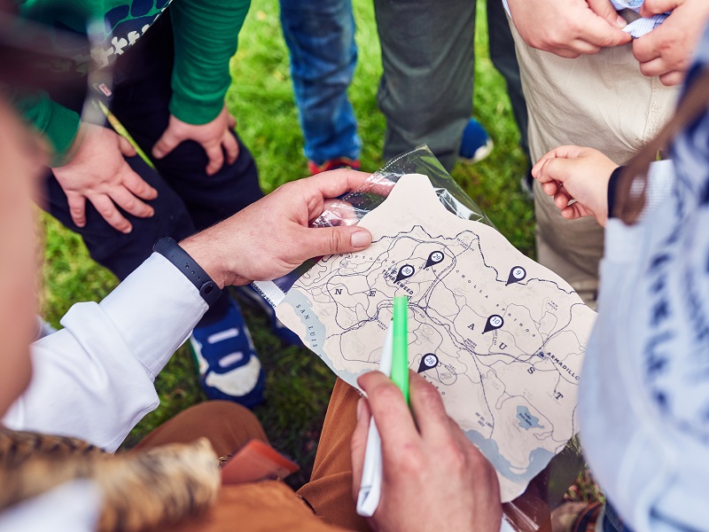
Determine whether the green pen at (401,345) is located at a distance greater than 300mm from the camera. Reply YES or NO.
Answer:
YES
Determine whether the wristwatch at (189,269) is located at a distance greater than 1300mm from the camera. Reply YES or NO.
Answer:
NO
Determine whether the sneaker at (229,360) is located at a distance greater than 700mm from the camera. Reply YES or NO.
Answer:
YES
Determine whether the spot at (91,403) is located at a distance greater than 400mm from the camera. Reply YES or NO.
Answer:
YES
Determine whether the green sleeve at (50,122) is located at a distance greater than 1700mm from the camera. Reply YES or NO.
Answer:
NO
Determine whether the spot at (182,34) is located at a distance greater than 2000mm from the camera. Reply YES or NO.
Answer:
NO
